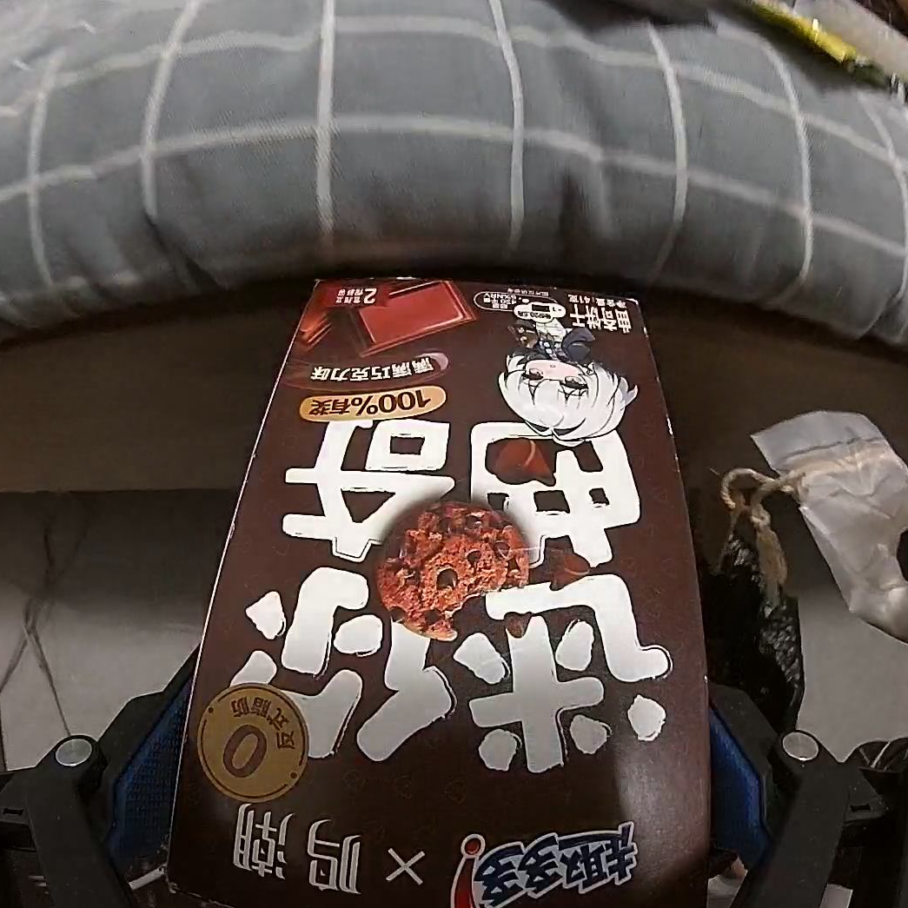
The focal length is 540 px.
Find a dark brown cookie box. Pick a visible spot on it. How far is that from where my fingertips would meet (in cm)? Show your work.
Where the fingertips would meet: pixel (433, 640), depth ~ 13.1 cm
Dark brown cookie box: pixel (447, 590), depth ~ 9.3 cm
Ahead = object depth - fingertip depth = 9.3 - 13.1 = -3.8 cm
Right of the fingertips ~ 0.3 cm
Down from the fingertips ~ -1.9 cm
Distance = sqrt(ahead**2 + right**2 + down**2) = sqrt((-3.8)**2 + 0.3**2 + (-1.9)**2) = 4.3 cm
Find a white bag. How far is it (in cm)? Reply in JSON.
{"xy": [864, 522], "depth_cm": 13.0}
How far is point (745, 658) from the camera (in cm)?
33.0
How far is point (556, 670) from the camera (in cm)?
8.4
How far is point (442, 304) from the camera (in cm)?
13.3
